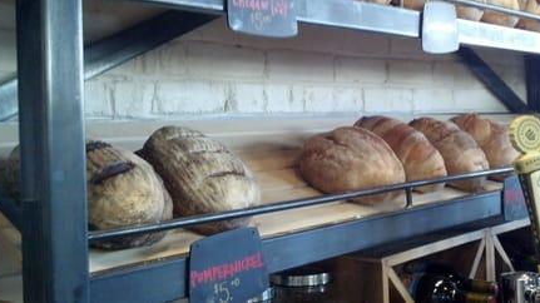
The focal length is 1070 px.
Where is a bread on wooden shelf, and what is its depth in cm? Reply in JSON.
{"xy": [201, 175], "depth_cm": 210.0}
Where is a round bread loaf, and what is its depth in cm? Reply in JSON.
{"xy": [351, 163], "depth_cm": 247.4}
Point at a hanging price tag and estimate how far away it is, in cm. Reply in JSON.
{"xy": [259, 3], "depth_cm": 202.7}
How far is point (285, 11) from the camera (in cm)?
207.4
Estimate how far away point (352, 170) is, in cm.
246.2
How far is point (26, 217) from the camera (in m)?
1.722
